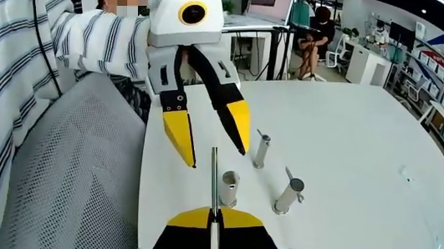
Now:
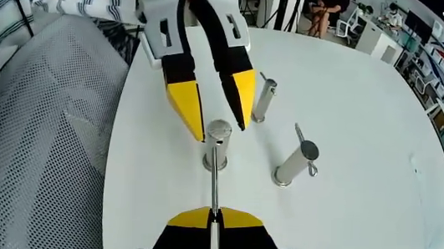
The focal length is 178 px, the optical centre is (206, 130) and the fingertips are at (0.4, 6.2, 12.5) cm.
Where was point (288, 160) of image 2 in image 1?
[283, 194]
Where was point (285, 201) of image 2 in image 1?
[285, 225]
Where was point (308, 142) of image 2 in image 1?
[295, 179]
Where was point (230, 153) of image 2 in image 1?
[238, 195]
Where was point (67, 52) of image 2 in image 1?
[94, 110]
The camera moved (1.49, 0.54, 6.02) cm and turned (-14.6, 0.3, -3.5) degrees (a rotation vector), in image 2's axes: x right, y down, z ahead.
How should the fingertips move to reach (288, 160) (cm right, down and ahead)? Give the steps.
Match in image 1: (283, 194)
Lens distortion: too large to triangulate
Depth ≈ 15.4 cm
Right of the camera ≈ 7.8 cm
Down from the camera ≈ 2.8 cm
From the fingertips = (right, down, depth) - fingertips = (7.8, 2.8, 15.4) - (0.4, 6.2, 12.5) = (7.4, -3.4, 2.9) cm
Between the fingers? no
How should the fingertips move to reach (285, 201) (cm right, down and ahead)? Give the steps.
Match in image 1: (285, 225)
Lens distortion: too large to triangulate
Depth ≈ 16.6 cm
Right of the camera ≈ 8.5 cm
Down from the camera ≈ 7.7 cm
From the fingertips = (right, down, depth) - fingertips = (8.5, 7.7, 16.6) - (0.4, 6.2, 12.5) = (8.1, 1.5, 4.1) cm
Between the fingers? no
